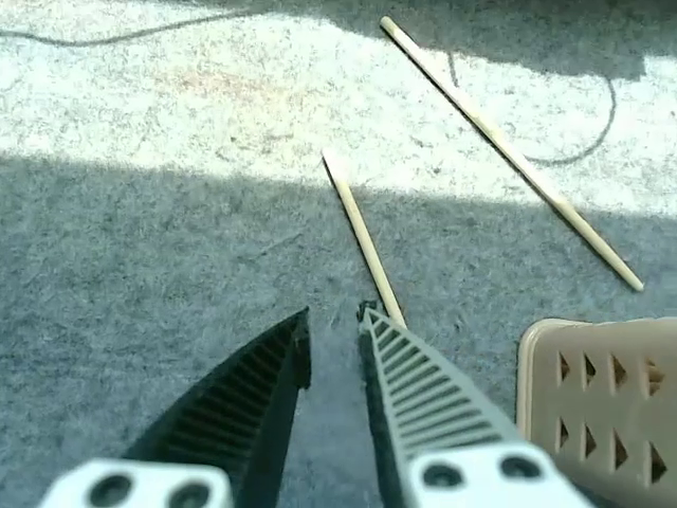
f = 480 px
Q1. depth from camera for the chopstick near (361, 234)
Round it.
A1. 23 centimeters

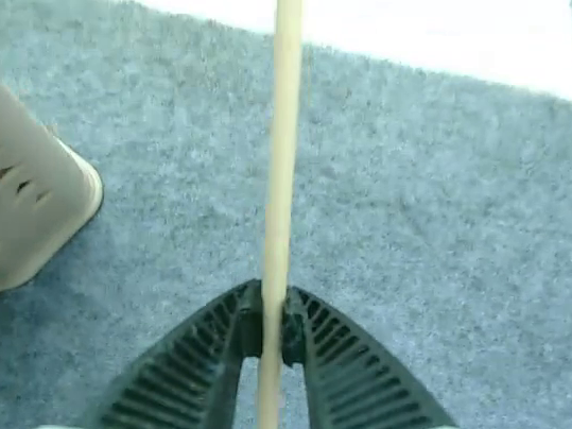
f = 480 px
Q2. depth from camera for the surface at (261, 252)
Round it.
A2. 24 centimeters

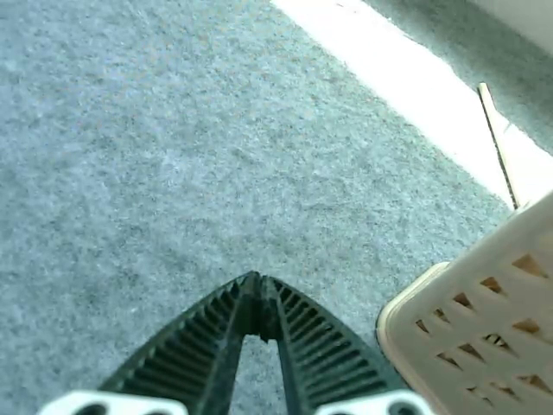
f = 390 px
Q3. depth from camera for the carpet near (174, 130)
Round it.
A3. 23 centimeters

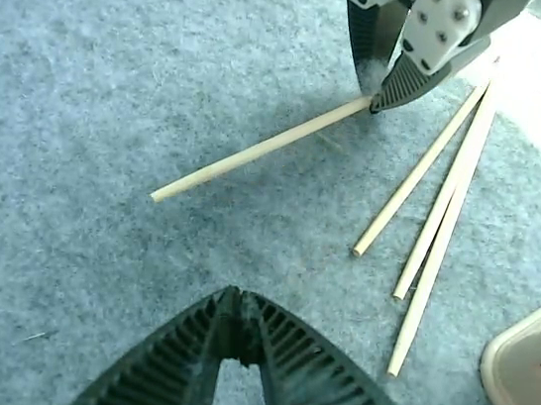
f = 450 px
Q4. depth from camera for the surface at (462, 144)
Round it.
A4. 24 centimeters

